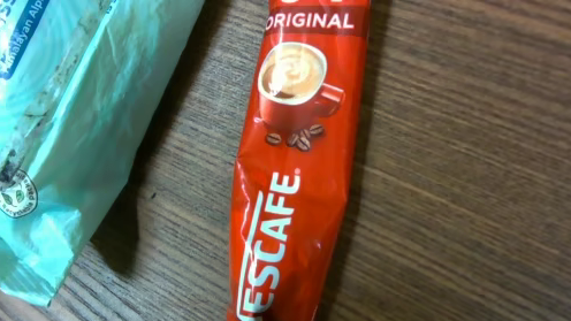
### Which side of the light blue wipes pack do I nudge, right or left, so it ends up farther from the middle of the image?
Options: left | right
right

### Of the cup and the light blue wipes pack, how many sit further right in the photo than the light blue wipes pack: one or none?
Options: none | one
one

